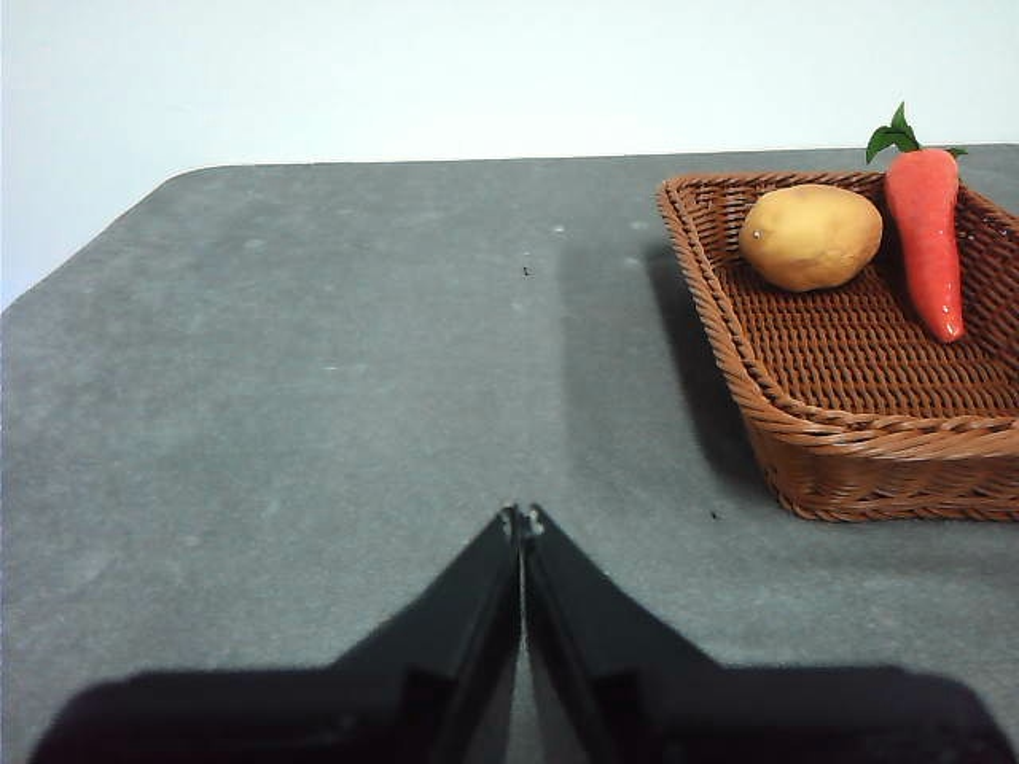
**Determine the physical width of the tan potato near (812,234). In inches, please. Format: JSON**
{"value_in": 3.1}

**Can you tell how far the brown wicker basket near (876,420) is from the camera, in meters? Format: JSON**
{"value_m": 0.245}

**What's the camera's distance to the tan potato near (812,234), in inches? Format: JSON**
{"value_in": 15.9}

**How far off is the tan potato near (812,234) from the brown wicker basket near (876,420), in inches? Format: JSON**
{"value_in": 7.5}

